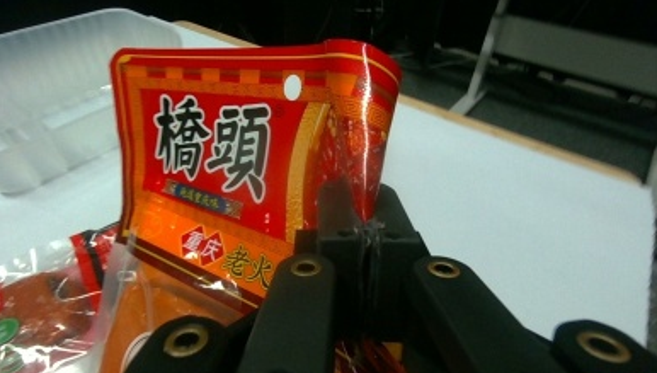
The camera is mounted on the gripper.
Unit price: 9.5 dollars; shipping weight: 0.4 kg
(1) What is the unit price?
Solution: 9.5 dollars
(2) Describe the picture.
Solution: A black gripper holds a red and orange food packet with Chinese writing above a white table, with another clear-and-red packet and a clear plastic tray to the left.
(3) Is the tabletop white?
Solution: Yes, the tabletop is white.
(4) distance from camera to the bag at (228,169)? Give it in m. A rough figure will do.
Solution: About 0.14m.
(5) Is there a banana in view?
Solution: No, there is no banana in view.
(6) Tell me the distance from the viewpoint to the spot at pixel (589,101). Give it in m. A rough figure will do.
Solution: Maybe 1.81m.
